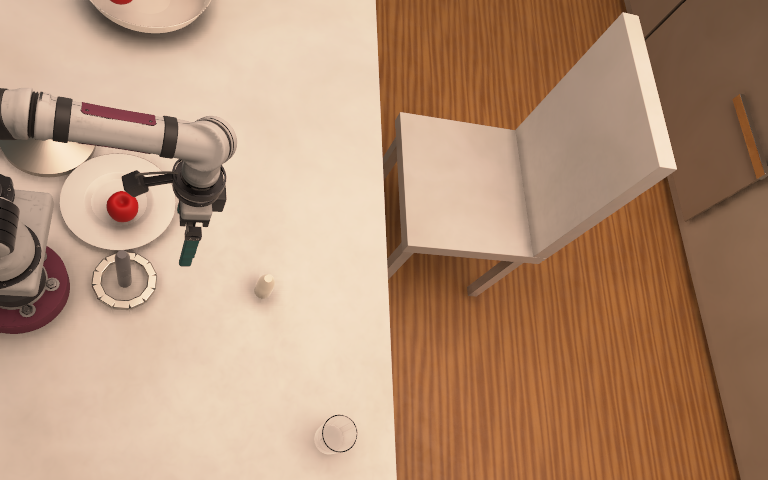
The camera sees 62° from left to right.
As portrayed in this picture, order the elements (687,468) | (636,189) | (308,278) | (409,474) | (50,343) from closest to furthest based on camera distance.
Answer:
(50,343) < (308,278) < (636,189) < (409,474) < (687,468)

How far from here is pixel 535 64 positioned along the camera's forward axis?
2.97 meters

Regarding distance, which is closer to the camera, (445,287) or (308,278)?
(308,278)

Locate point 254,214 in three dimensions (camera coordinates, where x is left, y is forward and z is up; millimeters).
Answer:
(284, 1412, 56)

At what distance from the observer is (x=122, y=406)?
118.0 centimetres

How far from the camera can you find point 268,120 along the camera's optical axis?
1518mm

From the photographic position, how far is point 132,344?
1227 mm

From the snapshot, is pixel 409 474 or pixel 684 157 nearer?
pixel 409 474

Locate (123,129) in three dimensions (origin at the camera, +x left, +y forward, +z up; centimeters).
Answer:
(29.5, 72.9, 12.5)

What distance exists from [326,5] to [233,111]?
0.44 m

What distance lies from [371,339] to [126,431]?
508 mm

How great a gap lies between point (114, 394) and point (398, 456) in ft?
3.64

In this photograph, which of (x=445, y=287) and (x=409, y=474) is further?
(x=445, y=287)

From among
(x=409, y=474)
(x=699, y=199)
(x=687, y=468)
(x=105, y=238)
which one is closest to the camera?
(x=105, y=238)

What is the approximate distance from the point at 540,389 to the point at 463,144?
3.062ft

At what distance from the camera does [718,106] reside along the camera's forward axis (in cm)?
263.9

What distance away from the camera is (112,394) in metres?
1.18

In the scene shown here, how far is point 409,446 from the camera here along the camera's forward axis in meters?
2.08

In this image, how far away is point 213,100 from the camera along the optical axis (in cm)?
149.2

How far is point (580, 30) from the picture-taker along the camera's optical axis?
316.5 cm

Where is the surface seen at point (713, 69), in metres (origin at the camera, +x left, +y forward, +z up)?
(-1.373, 2.682, 0.711)

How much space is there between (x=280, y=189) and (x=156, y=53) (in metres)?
0.43

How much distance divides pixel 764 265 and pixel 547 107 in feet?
3.69
